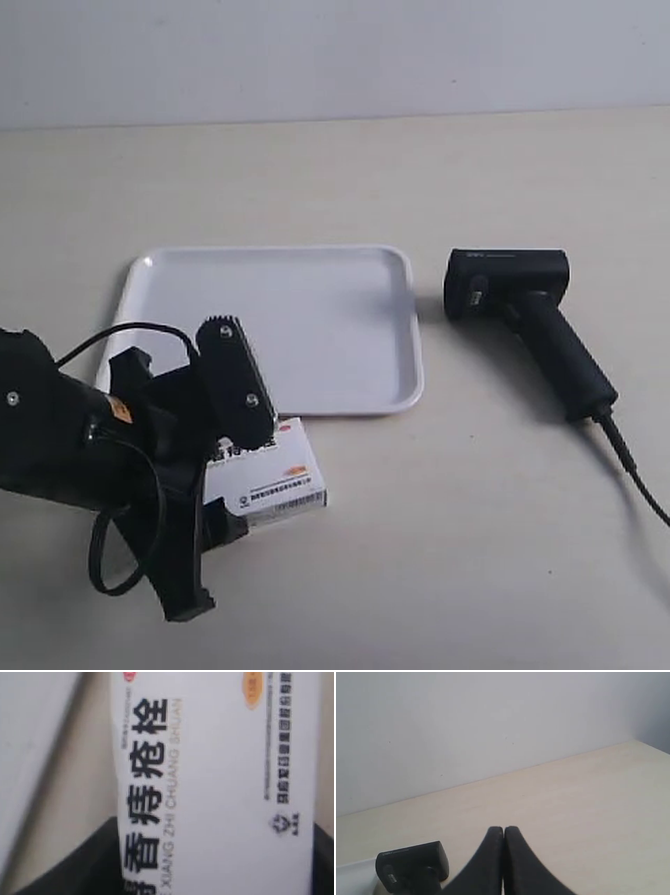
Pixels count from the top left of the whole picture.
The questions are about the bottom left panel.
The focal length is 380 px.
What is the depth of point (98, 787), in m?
0.138
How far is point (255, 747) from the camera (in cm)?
8.7
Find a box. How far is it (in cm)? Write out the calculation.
Position in the image: (212, 754)
Edge pixels: (118, 785), (315, 785)
Apparent size = 315 - 118 = 197 px
Physical size ≈ 4.5 cm
Depth = focal length · physical size / apparent size = 380 · 4.5 / 197 = 8.7 cm
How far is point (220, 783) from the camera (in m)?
0.087
